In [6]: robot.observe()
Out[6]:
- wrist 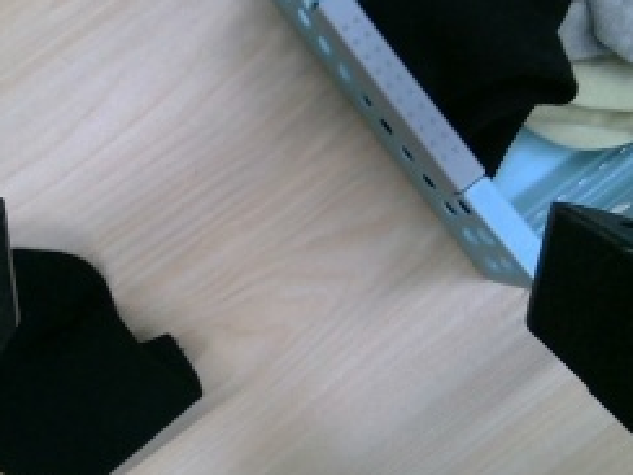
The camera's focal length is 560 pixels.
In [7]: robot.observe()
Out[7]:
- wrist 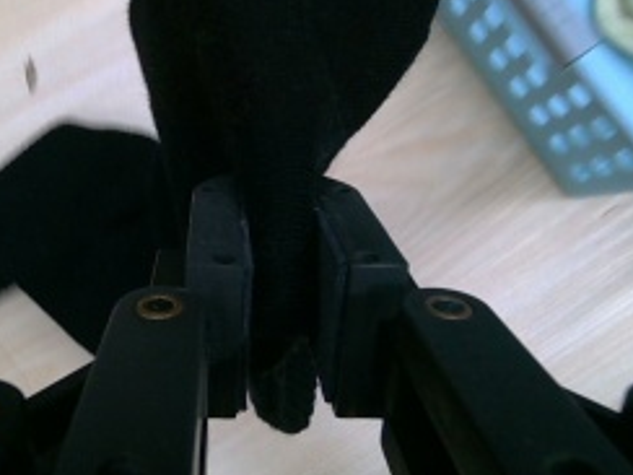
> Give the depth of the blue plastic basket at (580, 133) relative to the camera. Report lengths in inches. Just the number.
9.6
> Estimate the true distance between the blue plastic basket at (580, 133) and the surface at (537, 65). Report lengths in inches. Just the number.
1.3
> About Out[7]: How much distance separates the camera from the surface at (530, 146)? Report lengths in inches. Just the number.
11.0
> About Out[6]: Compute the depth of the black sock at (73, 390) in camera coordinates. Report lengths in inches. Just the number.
9.3
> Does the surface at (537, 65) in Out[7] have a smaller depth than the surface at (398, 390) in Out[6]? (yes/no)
yes
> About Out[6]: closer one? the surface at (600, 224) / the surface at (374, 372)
surface at (600, 224)
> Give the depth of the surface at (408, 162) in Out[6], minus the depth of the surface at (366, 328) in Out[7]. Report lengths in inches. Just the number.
6.7
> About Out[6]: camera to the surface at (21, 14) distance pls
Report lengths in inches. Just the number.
9.7
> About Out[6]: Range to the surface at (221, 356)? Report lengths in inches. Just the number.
10.2
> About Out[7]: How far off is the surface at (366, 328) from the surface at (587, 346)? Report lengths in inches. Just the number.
9.0
